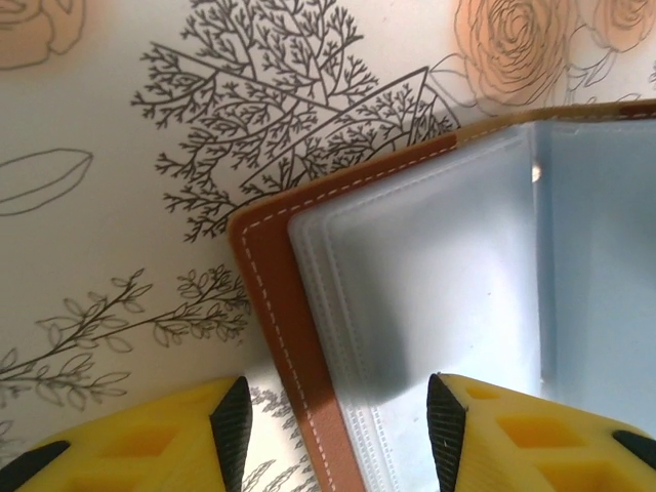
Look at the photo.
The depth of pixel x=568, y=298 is 116 millimeters.
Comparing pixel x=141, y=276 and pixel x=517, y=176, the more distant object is pixel x=517, y=176.
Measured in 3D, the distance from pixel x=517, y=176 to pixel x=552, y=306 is 45 millimeters.
